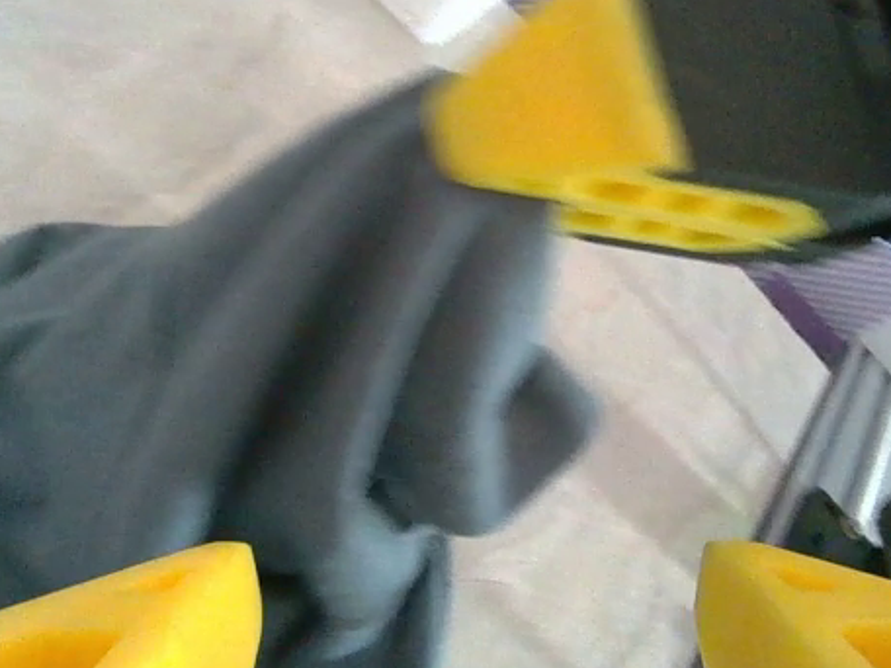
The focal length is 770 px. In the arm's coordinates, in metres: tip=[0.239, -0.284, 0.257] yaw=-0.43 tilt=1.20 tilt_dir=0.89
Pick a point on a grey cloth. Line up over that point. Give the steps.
Grey cloth: at (307, 374)
Going straight down, the gripper lands: below the picture
Gap right in the picture ≈ -0.011 m
Gap up in the picture ≈ 0.051 m
Picture right, in the arm's axes = (cos(yaw), sin(yaw)) = (cos(-0.43), sin(-0.43)) = (0.909, -0.417)
Picture up, in the arm's axes = (-sin(yaw), cos(yaw)) = (0.417, 0.909)
Move = gap right × picture right + gap up × picture up = -0.011 × (0.909, -0.417) + 0.051 × (0.417, 0.909) = (0.011, 0.051) m
Target = tip + move = (0.239, -0.284) + (0.011, 0.051) = (0.250, -0.233) m
Length of the move = √(0.011² + 0.051²) = 0.052 m
Lined up before the move (within 0.02 m)? 0.052 ≥ 0.02, so no
